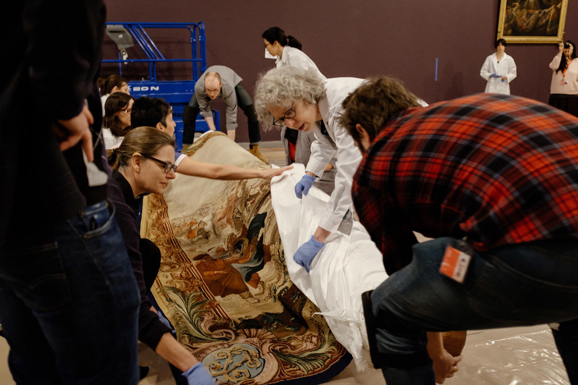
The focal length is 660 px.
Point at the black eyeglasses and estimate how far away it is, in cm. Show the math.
Location: (162, 163)
Endpoints: (141, 153), (176, 170)
Apparent span = sqrt((176 - 141)^2 + (170 - 153)^2) = 39 px
Physical span ≈ 14.0 cm
Depth = focal length * physical span / apparent span = 660 * 14.0 / 39 = 236.9 cm
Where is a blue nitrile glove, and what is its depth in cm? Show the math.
Location: (307, 253)
Endpoints: (299, 264), (316, 240)
Apparent span = sqrt((316 - 299)^2 + (264 - 240)^2) = 29 px
Physical span ≈ 10.8 cm
Depth = focal length * physical span / apparent span = 660 * 10.8 / 29 = 245.8 cm
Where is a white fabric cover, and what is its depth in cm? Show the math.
Location: (330, 264)
Endpoints: (285, 172), (366, 364)
Apparent span = sqrt((366 - 285)^2 + (364 - 172)^2) = 208 px
Physical span ≈ 77.0 cm
Depth = focal length * physical span / apparent span = 660 * 77.0 / 208 = 244.3 cm
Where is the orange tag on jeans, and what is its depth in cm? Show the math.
Location: (455, 264)
Endpoints: (453, 247), (457, 281)
Apparent span = sqrt((457 - 453)^2 + (281 - 247)^2) = 34 px
Physical span ≈ 8.2 cm
Depth = focal length * physical span / apparent span = 660 * 8.2 / 34 = 159.2 cm
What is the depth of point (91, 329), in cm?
153.0
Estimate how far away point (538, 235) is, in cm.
154.6
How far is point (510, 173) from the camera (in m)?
1.574
